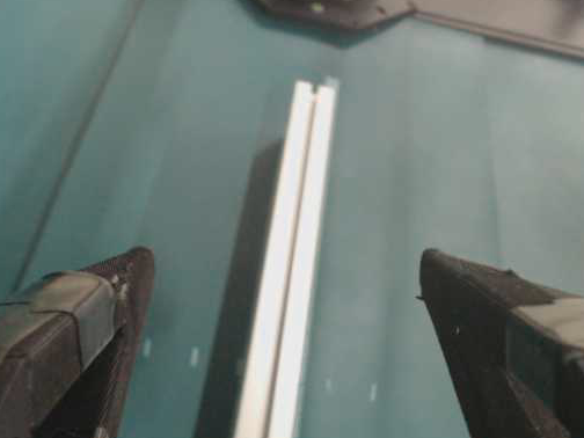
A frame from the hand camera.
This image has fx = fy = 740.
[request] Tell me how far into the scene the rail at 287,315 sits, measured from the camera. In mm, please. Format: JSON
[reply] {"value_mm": 465}
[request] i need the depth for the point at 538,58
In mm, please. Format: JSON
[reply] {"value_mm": 754}
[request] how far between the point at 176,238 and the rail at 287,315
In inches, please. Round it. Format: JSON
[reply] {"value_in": 4}
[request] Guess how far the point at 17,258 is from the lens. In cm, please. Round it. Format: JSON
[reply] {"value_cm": 48}
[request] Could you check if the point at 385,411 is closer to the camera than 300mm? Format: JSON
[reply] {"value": false}
